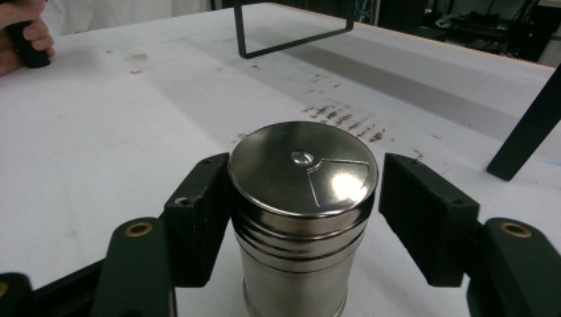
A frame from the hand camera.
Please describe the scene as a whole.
A shiny, silver-coloured metal container with a round lid stands on a white tabletop between two black gripper fingers. The table surface bears some dark marks, and black frame-like structures stand farther back on it. Part of a person's hand holding a dark object is visible at the upper left.
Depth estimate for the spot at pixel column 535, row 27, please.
About 77.8 inches from the camera.
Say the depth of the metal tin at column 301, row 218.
Somewhere near 2.3 inches.
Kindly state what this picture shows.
The picture shows a cylindrical silver metal container positioned between the black fingers of a gripper above a marked white table, with a hand partly visible in the background.
